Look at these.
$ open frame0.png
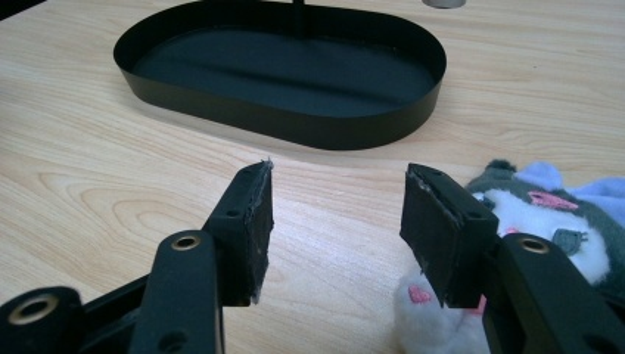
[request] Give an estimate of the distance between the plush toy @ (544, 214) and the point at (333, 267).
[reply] 10cm
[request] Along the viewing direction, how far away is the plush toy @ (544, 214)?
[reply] 13cm
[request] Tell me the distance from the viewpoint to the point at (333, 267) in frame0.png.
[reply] 17cm
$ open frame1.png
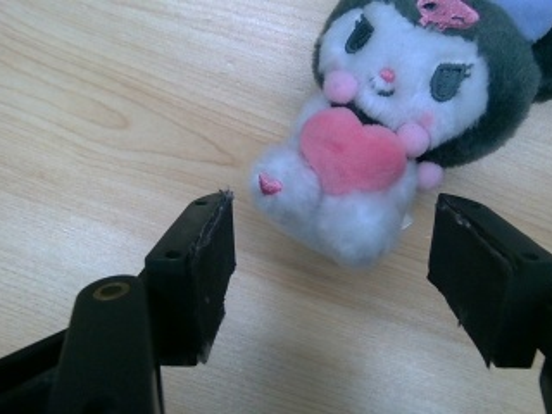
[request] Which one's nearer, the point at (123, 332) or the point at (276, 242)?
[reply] the point at (123, 332)
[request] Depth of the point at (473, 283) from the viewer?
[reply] 8cm
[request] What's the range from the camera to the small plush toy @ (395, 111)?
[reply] 11cm
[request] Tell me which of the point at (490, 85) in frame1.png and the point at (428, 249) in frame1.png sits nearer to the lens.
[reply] the point at (490, 85) in frame1.png
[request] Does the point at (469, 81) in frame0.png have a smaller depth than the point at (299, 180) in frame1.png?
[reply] no
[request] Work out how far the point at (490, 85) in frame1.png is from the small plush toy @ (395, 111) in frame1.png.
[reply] 3cm
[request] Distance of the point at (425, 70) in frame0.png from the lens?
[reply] 28cm
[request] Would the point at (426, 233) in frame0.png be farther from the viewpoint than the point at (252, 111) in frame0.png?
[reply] no
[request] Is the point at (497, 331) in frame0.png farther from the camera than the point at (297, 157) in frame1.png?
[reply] no
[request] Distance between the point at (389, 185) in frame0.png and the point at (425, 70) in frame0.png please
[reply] 13cm
